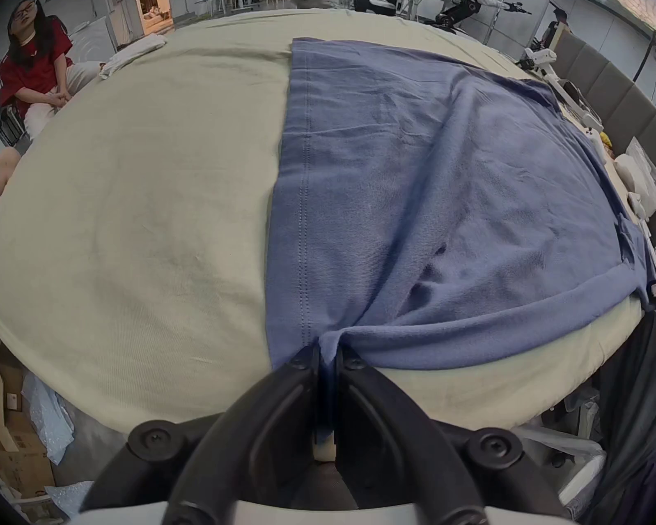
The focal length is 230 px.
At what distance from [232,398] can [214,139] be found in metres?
0.182

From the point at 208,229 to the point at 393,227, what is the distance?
116 millimetres

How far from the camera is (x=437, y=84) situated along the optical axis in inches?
8.56

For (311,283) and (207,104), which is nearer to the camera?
(311,283)

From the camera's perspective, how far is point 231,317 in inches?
4.57

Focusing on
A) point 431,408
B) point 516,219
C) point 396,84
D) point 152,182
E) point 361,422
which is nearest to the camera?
point 361,422

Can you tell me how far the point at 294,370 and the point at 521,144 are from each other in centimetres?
32.9

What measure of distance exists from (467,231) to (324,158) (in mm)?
120

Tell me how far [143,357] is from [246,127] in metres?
0.181

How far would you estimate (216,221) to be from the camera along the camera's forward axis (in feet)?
0.429

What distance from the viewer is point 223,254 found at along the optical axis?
0.409 feet

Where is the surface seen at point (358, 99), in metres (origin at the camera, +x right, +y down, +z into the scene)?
(0.029, -0.158, 0.188)

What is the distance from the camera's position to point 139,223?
0.123 metres

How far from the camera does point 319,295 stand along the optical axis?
0.416ft

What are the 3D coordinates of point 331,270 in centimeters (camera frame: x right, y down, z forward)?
(0.2, 0.4, 13.2)

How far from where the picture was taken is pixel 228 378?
10.6 cm

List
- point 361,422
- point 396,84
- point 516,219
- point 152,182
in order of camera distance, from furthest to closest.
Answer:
point 396,84 > point 516,219 > point 152,182 > point 361,422

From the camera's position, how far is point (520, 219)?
159 mm

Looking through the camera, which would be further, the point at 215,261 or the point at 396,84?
the point at 396,84

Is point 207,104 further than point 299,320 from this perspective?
Yes

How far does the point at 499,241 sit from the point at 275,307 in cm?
17.0

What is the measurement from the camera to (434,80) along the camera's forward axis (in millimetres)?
221

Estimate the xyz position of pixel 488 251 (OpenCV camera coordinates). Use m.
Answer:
(0.118, -0.007, 0.146)
